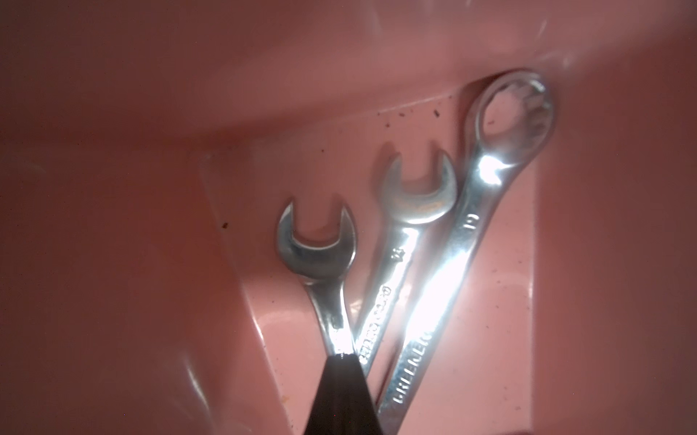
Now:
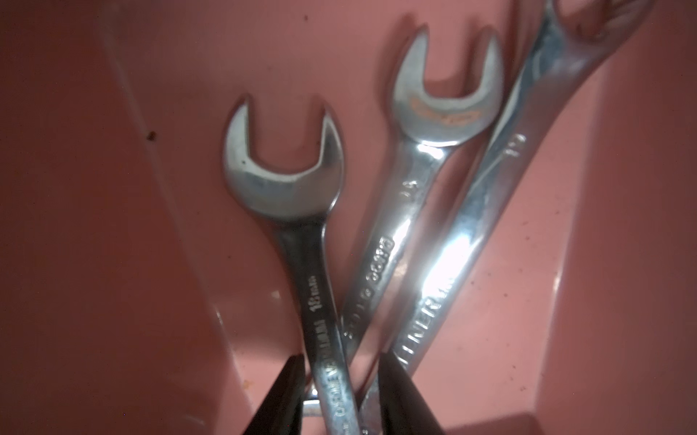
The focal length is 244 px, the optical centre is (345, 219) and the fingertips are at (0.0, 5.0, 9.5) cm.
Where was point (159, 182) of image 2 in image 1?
[229, 252]
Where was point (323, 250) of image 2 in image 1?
[342, 297]
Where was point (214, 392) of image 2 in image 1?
[258, 405]
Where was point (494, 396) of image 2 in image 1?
[492, 414]
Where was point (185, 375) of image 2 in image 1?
[237, 391]
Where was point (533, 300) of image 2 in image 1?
[513, 331]
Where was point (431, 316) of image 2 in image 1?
[425, 345]
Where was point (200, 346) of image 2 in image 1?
[252, 367]
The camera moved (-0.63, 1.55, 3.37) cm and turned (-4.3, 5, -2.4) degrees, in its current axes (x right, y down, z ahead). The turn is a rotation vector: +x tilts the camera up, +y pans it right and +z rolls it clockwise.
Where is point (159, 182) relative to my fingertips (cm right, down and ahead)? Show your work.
Same point in image 1: (229, 252)
Lens distortion: small, but non-square pixels can throw off triangulation
Depth: about 7.6 cm
Right of the camera = (x - centre x) * depth / focal length = (159 - 345) * 7.6 / 244 = -5.8 cm
Down from the camera = (y - centre y) * depth / focal length = (182 - 219) * 7.6 / 244 = -1.2 cm
Offset = (right, down, depth) - fingertips = (-5.8, -1.2, 7.6) - (0.0, 5.0, 9.5) = (-5.8, -6.2, -1.9) cm
Between the fingers? no
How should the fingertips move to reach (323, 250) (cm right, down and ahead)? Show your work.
Same point in image 1: (342, 297)
Lens distortion: small, but non-square pixels can throw off triangulation
Depth: about 8.0 cm
Right of the camera = (x - centre x) * depth / focal length = (323 - 345) * 8.0 / 244 = -0.7 cm
Down from the camera = (y - centre y) * depth / focal length = (250 - 219) * 8.0 / 244 = 1.0 cm
Offset = (right, down, depth) - fingertips = (-0.7, 1.0, 8.0) - (0.0, 5.0, 9.5) = (-0.7, -4.0, -1.5) cm
Between the fingers? no
